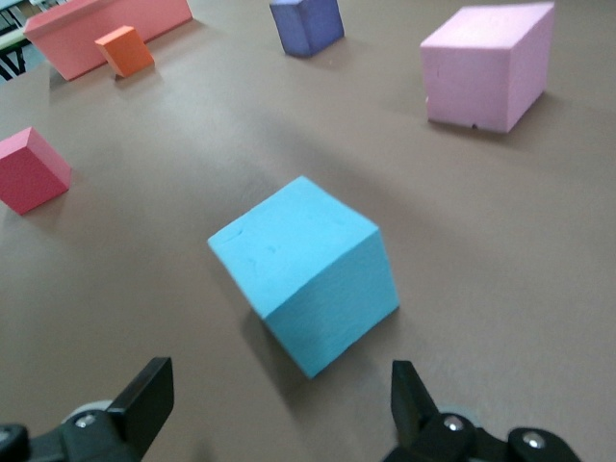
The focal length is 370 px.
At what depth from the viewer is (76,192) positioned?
41.7 cm

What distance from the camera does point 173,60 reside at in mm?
669

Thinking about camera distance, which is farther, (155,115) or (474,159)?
(155,115)

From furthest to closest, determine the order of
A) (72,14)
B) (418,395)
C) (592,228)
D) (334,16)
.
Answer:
1. (72,14)
2. (334,16)
3. (592,228)
4. (418,395)

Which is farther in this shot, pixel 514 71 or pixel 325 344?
pixel 514 71

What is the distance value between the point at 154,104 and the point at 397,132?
1.287ft

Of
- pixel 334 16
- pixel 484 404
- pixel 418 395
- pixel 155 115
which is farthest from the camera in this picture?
pixel 155 115

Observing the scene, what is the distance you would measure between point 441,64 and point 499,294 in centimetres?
17.1

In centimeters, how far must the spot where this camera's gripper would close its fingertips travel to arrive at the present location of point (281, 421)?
3.2

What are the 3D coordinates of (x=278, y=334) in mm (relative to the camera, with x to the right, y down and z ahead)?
(-13, 42, 154)

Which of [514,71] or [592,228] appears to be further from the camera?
[514,71]

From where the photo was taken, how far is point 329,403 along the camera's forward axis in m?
0.175

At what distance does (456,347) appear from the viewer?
0.175 meters

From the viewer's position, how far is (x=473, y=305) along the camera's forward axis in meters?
0.186

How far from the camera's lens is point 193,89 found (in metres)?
0.530

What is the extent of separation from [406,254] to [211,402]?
13.5cm

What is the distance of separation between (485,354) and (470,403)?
0.078ft

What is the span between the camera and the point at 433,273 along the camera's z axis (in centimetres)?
20.6

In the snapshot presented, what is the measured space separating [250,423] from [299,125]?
273 millimetres

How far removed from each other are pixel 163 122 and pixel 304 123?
0.220m

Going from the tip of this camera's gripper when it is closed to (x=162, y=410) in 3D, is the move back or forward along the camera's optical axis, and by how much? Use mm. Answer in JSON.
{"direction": "back", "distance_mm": 25}

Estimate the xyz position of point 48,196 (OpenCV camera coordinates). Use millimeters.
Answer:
(-299, -41, 421)

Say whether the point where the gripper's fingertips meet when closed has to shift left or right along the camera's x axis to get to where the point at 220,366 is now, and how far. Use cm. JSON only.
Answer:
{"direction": "left", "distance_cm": 3.9}

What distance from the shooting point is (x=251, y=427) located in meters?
0.178

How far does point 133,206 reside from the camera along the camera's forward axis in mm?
358

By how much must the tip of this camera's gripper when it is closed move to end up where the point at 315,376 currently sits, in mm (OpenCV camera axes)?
(13, 12, 22)

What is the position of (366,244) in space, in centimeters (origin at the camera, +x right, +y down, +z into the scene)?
(2.4, 0.5, 15.8)
